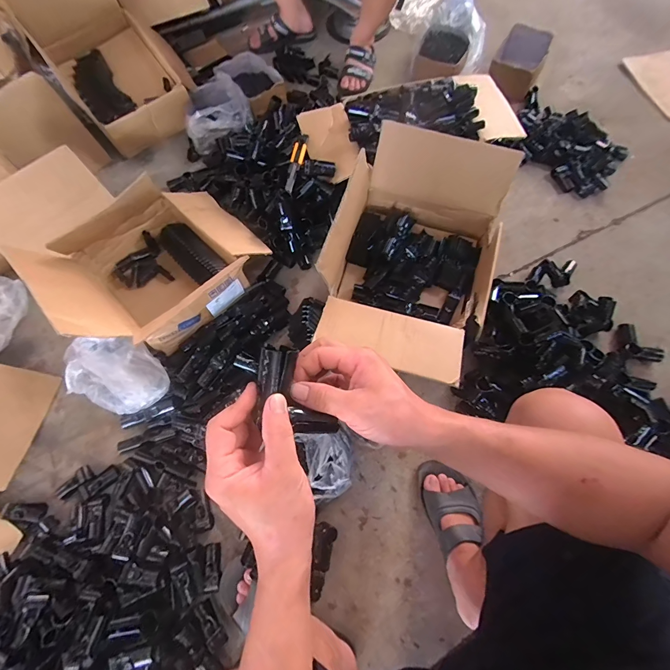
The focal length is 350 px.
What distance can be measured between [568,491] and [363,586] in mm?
543

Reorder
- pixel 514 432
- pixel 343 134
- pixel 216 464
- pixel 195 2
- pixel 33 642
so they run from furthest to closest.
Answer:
pixel 195 2
pixel 343 134
pixel 33 642
pixel 514 432
pixel 216 464

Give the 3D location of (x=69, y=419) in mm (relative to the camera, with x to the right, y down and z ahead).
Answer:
(-627, 200, 833)

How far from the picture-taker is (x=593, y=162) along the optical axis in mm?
1024

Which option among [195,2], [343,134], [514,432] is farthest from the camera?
[195,2]

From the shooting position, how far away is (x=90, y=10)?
1.10m

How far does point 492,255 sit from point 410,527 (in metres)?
0.62

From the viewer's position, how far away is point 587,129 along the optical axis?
1044 millimetres

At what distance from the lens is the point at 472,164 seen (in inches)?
30.87

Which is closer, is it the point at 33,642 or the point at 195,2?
the point at 33,642

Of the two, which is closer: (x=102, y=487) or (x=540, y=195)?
(x=102, y=487)

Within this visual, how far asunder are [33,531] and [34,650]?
21.2 centimetres

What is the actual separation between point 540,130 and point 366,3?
2.205 feet

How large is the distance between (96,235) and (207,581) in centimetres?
78.1

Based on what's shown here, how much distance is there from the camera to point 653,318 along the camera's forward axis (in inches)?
34.58

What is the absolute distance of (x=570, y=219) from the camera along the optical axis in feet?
3.27

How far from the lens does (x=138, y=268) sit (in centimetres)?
95.0

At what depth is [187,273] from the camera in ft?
3.09

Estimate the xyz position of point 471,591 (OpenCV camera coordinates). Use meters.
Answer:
(0.233, 0.437, 0.599)

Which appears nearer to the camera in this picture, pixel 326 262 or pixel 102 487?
pixel 326 262

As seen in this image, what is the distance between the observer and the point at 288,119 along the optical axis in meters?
1.08

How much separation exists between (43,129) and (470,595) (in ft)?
5.13

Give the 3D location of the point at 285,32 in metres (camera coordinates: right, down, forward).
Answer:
(-0.185, -1.138, 1.326)
